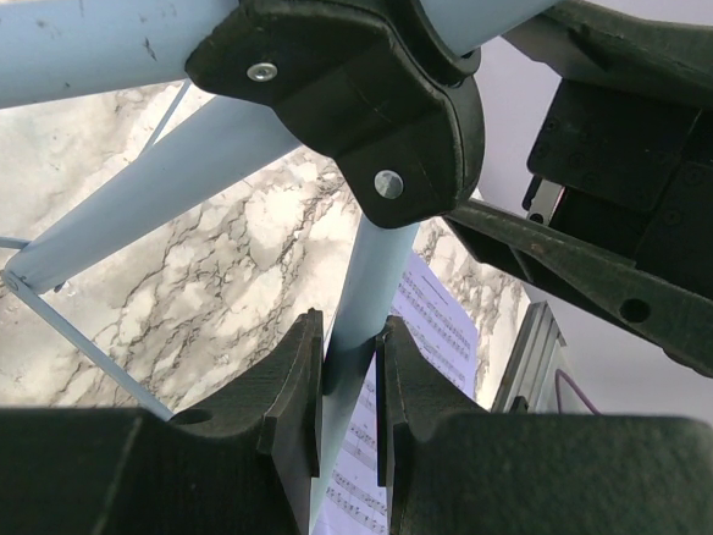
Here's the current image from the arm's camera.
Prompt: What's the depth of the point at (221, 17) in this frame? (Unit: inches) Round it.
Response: ~3 in.

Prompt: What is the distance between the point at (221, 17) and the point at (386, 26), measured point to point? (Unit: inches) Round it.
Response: ~1 in.

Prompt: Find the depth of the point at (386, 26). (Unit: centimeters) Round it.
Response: ~8 cm.

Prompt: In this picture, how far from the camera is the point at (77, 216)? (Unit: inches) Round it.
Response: ~6 in.

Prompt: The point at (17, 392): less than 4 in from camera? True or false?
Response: False.

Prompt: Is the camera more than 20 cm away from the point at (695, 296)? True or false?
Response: False.

